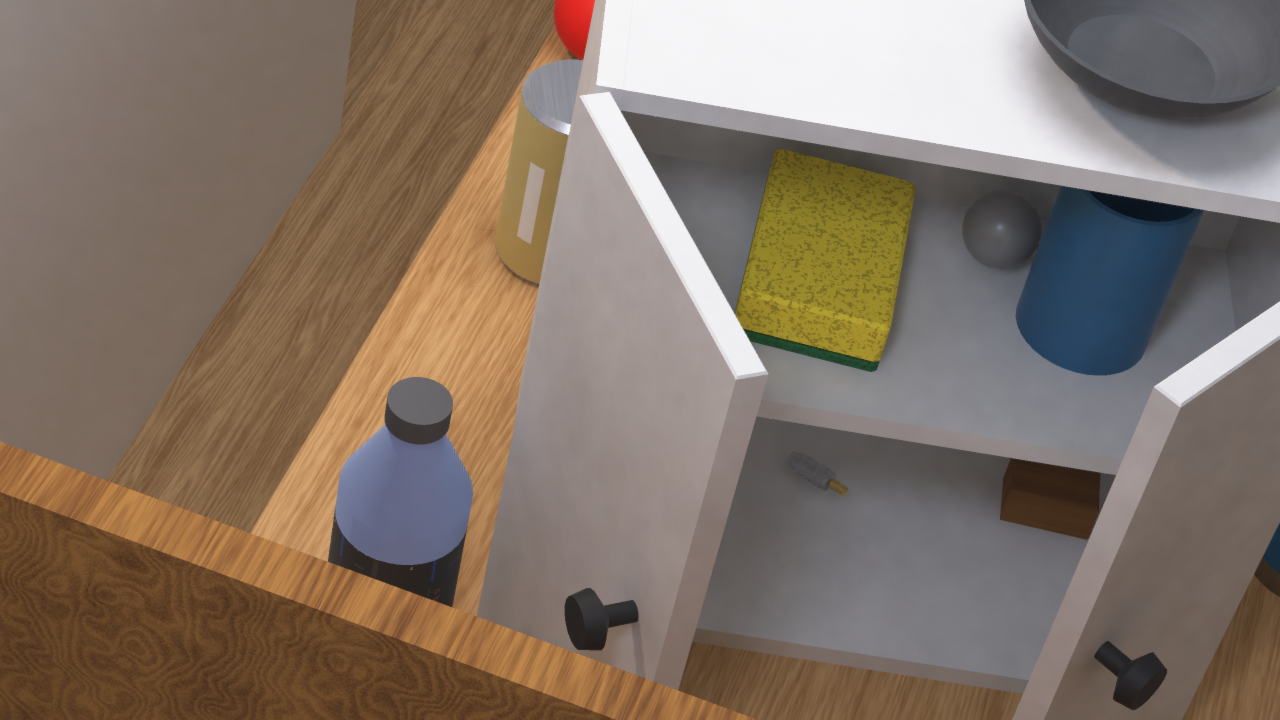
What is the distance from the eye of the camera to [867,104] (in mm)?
1211

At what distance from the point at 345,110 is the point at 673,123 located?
1.473m

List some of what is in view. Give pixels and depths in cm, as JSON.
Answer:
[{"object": "mug", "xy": [1102, 278], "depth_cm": 132.2}, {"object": "sponge", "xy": [825, 260], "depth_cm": 134.5}]

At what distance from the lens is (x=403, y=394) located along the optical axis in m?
1.263

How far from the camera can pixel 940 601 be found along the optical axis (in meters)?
1.475

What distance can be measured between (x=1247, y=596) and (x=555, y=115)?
0.463 metres

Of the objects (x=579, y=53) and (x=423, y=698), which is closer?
(x=423, y=698)

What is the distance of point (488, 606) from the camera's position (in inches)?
55.31

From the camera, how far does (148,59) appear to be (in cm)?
216.0

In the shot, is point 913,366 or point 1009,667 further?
point 1009,667

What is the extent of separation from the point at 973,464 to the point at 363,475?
41.3 cm

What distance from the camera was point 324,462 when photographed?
148.6 cm

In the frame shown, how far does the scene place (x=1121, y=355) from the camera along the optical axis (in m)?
1.360

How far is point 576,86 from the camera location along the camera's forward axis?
1550 millimetres

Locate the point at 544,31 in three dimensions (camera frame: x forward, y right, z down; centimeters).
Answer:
(299.1, -10.3, -35.3)

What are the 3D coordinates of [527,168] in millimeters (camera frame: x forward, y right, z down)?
(1557, -63, -107)

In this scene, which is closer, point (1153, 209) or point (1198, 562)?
point (1198, 562)

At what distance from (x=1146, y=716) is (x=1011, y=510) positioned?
0.170m
